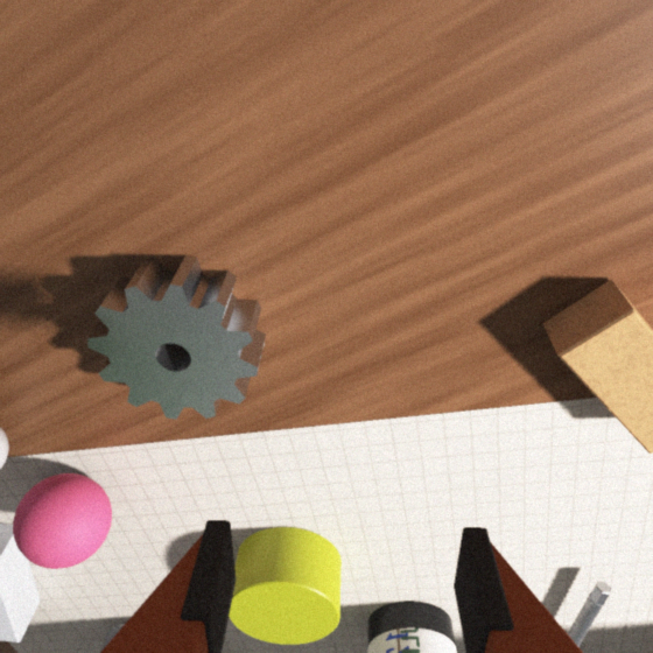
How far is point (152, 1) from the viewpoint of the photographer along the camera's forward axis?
0.514 feet

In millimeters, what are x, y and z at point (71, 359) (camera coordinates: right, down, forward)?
(-101, 13, 229)

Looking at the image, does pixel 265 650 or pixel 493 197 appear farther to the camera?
pixel 265 650

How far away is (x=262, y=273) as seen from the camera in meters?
0.203

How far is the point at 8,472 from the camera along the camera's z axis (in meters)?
0.268

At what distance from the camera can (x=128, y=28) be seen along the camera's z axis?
16.1 cm

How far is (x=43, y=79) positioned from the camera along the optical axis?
0.556 ft

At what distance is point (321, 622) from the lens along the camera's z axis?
0.893ft

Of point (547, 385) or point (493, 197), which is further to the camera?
point (547, 385)

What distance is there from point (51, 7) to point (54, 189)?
54 millimetres

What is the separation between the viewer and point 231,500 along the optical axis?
27.2 cm

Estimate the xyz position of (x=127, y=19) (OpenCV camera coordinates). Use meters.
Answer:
(-0.055, -0.085, 0.159)

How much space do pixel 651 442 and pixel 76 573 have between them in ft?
0.947

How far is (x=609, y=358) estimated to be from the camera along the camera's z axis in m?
0.191

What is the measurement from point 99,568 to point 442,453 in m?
0.197

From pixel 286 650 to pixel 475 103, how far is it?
1.061 feet

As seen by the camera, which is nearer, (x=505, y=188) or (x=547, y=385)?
(x=505, y=188)
